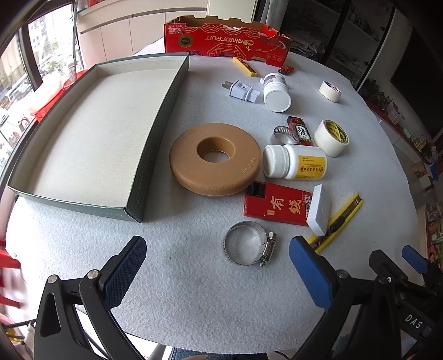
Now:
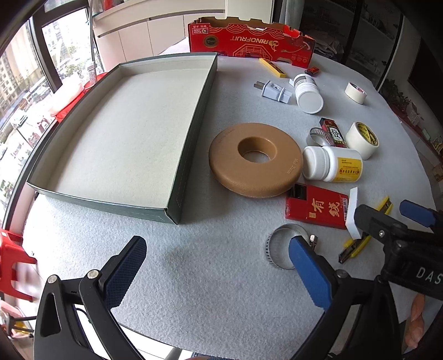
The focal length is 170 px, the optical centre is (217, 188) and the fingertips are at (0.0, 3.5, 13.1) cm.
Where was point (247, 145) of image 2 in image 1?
[208, 145]
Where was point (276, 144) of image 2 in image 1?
[235, 144]
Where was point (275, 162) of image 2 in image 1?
[232, 162]
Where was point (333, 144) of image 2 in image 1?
[298, 142]
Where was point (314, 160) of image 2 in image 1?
[273, 159]
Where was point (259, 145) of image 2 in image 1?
[219, 144]
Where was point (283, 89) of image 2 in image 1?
[251, 88]
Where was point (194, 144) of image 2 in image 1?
[157, 146]
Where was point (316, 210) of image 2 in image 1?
[275, 207]
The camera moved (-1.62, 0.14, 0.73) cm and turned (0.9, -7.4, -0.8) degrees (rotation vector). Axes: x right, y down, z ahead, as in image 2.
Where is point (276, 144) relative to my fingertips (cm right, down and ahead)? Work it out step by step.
In image 1: (235, 144)
Lens distortion: too large to triangulate
Estimated depth ~ 14.4 cm
Right of the camera ~ 5.3 cm
Down from the camera ~ -4.0 cm
From the fingertips = (right, down, depth) - fingertips = (5.3, -4.0, 14.4) - (0.0, 3.5, 13.1) = (5.3, -7.5, 1.3) cm
Between the fingers? no
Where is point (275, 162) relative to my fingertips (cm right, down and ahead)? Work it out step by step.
In image 1: (232, 162)
Lens distortion: too large to triangulate
Estimated depth ~ 13.3 cm
Right of the camera ~ 4.8 cm
Down from the camera ~ -2.2 cm
From the fingertips = (right, down, depth) - fingertips = (4.8, -2.2, 13.3) - (0.0, 3.5, 13.1) = (4.8, -5.7, 0.2) cm
Between the fingers? no
